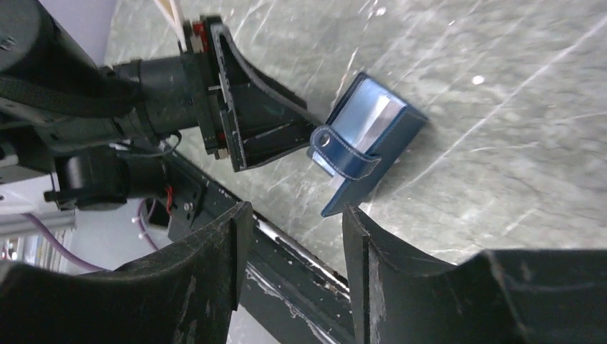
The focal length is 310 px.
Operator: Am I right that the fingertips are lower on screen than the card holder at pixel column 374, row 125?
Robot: yes
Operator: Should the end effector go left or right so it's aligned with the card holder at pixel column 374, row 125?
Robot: right
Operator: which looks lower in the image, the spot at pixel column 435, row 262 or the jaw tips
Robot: the spot at pixel column 435, row 262
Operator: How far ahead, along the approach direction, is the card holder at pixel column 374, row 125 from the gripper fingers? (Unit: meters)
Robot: 0.117
